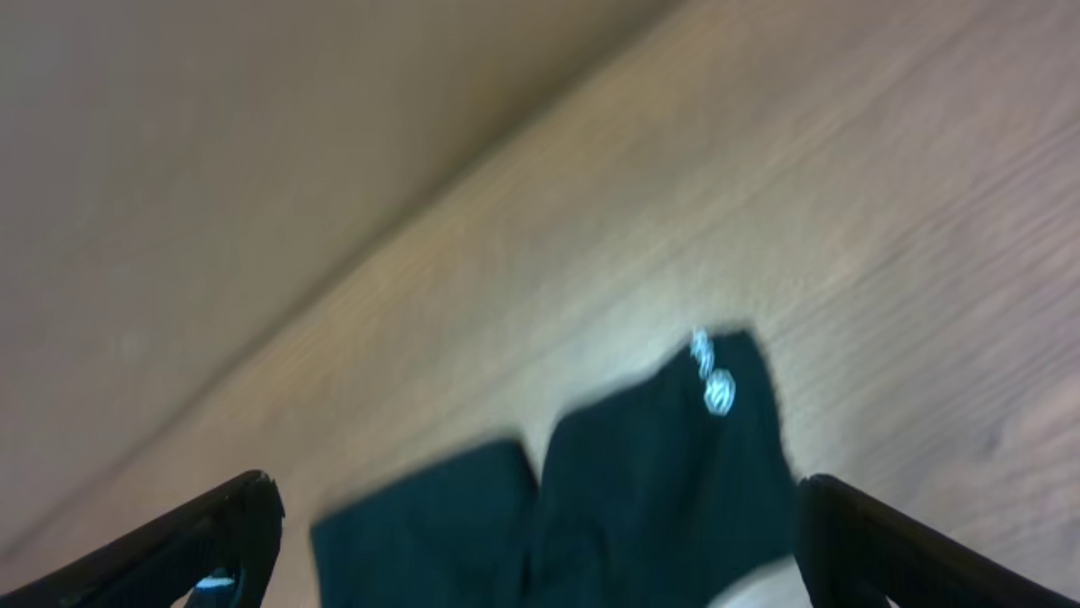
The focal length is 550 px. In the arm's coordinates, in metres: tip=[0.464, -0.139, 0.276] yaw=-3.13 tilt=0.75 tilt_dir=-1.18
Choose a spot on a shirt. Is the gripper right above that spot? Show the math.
Shirt: pixel (657, 497)
Spot straight below the gripper: (680, 463)
Offset right in the image: about -0.016 m
Offset up in the image: about -0.021 m
Image right, in the arm's axes = (cos(yaw), sin(yaw)) = (cos(-3.13), sin(-3.13)) = (-1.000, -0.012)
Image up, in the arm's axes = (-sin(yaw), cos(yaw)) = (0.012, -1.000)
Move = offset right * image right + offset up * image up = -0.016 * (-1.000, -0.012) + (-0.021) * (0.012, -1.000) = (0.016, 0.021) m
Target = tip + move = (0.464, -0.139) + (0.016, 0.021) = (0.480, -0.118) m
Length of the move = sqrt(0.016^2 + 0.021^2) = 0.026 m
Lined up (within 0.02 m)? 0.026 >= 0.02, so no
